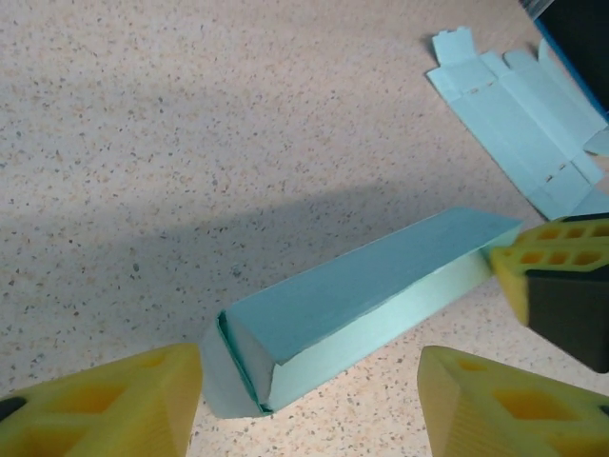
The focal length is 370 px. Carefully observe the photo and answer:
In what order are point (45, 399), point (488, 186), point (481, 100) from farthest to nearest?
point (481, 100)
point (488, 186)
point (45, 399)

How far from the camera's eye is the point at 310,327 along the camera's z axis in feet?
0.426

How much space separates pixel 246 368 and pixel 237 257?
0.433 ft

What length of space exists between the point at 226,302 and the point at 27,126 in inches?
7.08

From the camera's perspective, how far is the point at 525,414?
7.1 centimetres

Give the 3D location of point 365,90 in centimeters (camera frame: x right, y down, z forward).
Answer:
(6.6, -14.8, 39.8)

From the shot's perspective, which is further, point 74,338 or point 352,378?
point 352,378

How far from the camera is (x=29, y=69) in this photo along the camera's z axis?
26.6cm

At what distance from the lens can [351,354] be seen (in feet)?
0.468

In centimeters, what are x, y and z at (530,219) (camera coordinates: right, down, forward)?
(25.1, -0.9, 40.7)

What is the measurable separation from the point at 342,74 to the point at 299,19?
8.3 centimetres

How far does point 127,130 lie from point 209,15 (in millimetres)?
165

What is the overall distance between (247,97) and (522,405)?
315mm

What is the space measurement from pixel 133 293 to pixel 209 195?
88 mm

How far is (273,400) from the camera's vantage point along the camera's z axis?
12.9 cm

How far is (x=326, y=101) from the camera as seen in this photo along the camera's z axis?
36.8 centimetres

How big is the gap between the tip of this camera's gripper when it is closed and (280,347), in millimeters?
30

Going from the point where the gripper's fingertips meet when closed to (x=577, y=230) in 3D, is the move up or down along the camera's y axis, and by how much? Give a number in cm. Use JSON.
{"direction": "up", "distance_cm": 3.3}

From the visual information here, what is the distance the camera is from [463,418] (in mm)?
68

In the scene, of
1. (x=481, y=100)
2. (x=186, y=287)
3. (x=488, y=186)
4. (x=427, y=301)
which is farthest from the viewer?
(x=481, y=100)

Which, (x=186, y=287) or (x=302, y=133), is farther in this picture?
(x=302, y=133)

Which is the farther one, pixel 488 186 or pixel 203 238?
pixel 488 186

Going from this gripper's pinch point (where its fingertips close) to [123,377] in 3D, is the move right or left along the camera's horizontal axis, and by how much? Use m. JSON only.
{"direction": "left", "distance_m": 0.037}

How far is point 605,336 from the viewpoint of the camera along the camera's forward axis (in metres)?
0.151

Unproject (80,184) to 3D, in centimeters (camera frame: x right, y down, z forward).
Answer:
(-14.9, -2.9, 24.4)

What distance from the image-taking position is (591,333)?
0.155 m

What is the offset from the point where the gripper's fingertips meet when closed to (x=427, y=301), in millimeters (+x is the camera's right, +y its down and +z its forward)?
(54, -1, 73)
